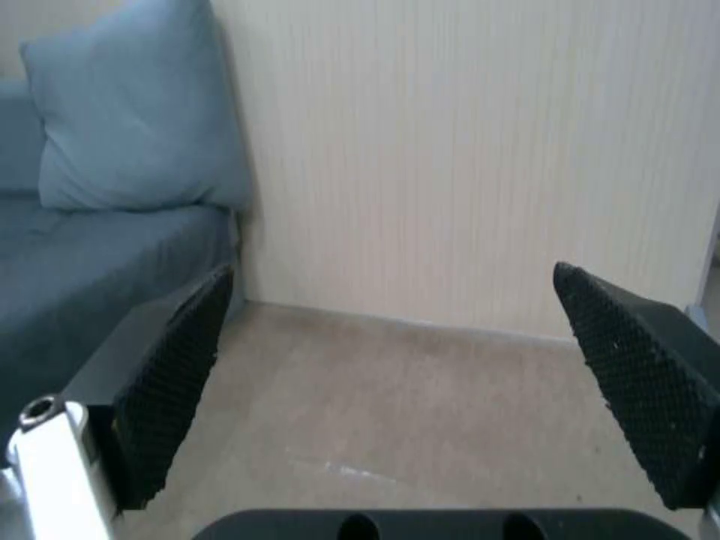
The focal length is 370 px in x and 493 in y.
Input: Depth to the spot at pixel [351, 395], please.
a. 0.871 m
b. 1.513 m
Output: a
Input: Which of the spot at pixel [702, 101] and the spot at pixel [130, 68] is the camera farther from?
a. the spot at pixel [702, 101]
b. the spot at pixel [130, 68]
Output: b
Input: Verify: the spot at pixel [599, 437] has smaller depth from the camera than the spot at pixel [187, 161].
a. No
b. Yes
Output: b
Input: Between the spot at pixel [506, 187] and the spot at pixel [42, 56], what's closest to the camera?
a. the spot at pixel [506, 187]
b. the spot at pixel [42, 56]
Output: a
